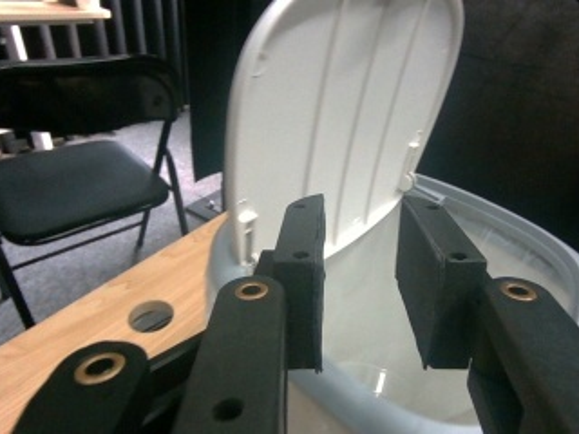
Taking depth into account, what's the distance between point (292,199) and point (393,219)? As the crow flies, point (292,199) to point (393,219) is 13.2 cm.
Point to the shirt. I don't see any shirt in this image.
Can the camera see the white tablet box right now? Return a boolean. false
